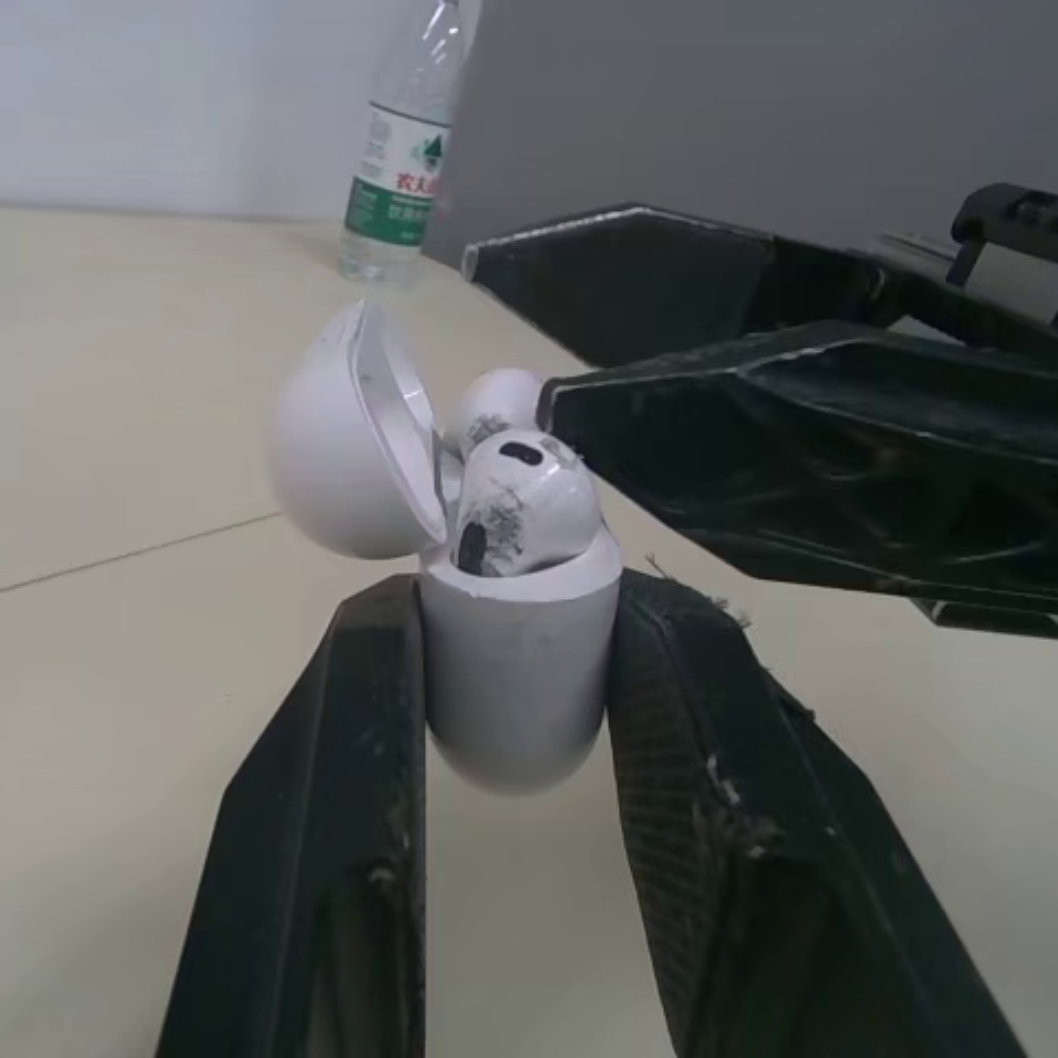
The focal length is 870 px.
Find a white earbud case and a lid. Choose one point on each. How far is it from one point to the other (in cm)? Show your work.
White earbud case: pixel (510, 664), depth ≈ 8.0 cm
Lid: pixel (358, 430), depth ≈ 7.7 cm
Offset in the image plane ≈ 2.5 cm
Depth offset = 8.0 - 7.7 = 0.3 cm
Straight-line distance = √(offset in the image plane² + depth offset²) = √(2.5² + 0.3²) = 2.5 cm
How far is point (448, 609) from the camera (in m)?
0.08
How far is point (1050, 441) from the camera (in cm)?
7.8
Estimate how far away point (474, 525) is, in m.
0.08
